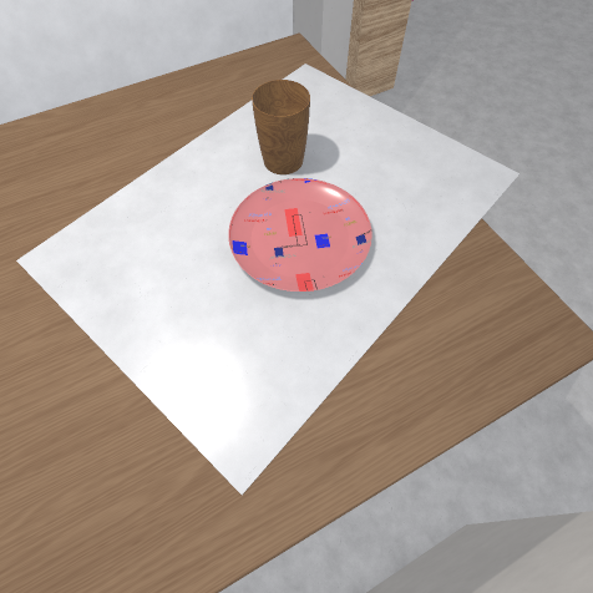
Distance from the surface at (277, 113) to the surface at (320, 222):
184 millimetres
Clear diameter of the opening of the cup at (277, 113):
78 millimetres
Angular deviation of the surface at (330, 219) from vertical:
90°
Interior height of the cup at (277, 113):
105 millimetres
